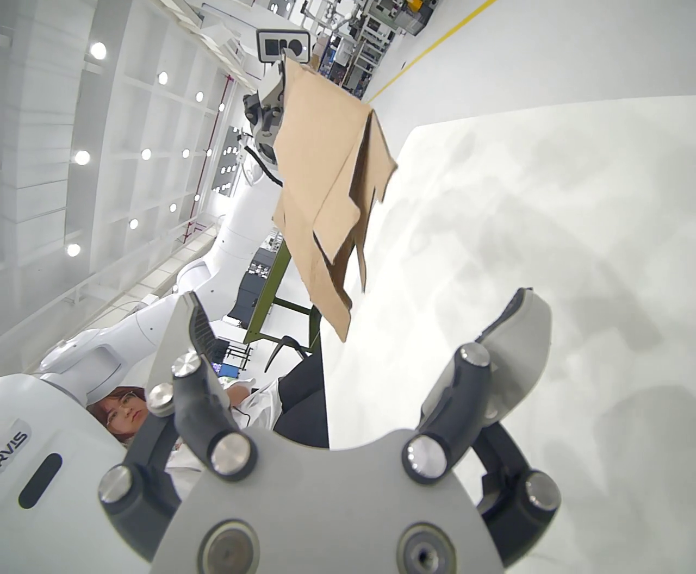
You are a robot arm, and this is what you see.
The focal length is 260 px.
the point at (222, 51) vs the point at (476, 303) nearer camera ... The point at (476, 303).
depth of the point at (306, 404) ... 31.6 inches.
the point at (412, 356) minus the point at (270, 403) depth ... -23.0 inches.
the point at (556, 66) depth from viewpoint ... 42.4 inches.
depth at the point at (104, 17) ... 122.1 inches.
